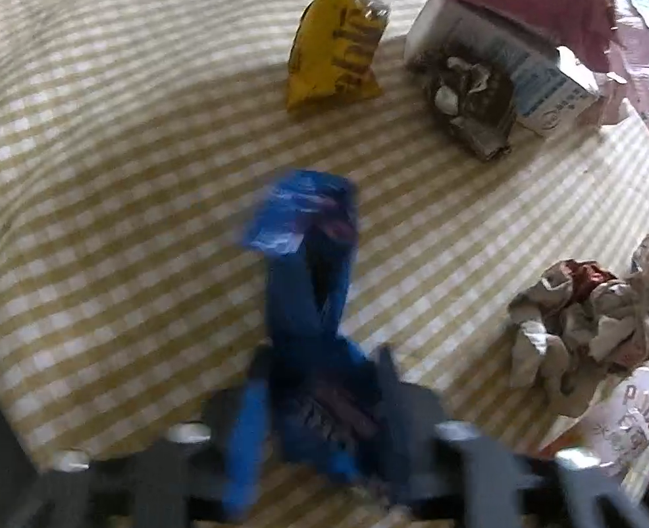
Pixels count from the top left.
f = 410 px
what's the real distance the surface at <312, 68> to the yellow packet at <334, 51>
I need it in mm.

About 13mm

Next: the yellow packet at <334, 51> or the surface at <565, 132>, which is closer to the camera?

The yellow packet at <334, 51>

Estimate the camera's range to the surface at <94, 273>. I need it in mm.

About 125mm

Say the depth of the checked tablecloth at <117, 157>. I need it in mm.

About 140mm

Length of the straight line joining the checked tablecloth at <117, 157> and the surface at <245, 57>? I need it in mm.

About 80mm

